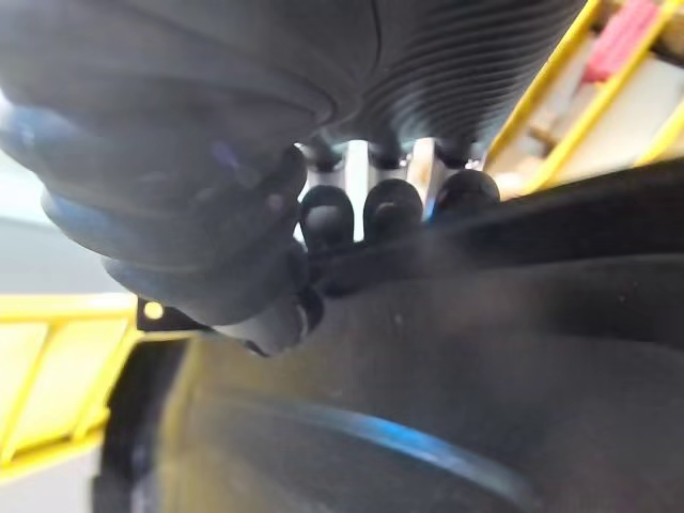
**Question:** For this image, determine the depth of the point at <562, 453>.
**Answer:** The estimated depth of the point at <562, 453> from the camera is 2.4 inches.

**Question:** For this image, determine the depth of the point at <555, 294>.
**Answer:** The estimated depth of the point at <555, 294> from the camera is 2.5 inches.

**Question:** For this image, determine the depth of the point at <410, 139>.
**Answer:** The estimated depth of the point at <410, 139> from the camera is 3.8 inches.

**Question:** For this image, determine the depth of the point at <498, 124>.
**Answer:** The estimated depth of the point at <498, 124> from the camera is 3.7 inches.

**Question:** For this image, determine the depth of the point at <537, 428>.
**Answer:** The estimated depth of the point at <537, 428> from the camera is 2.5 inches.

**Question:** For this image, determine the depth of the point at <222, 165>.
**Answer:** The estimated depth of the point at <222, 165> from the camera is 2.1 inches.

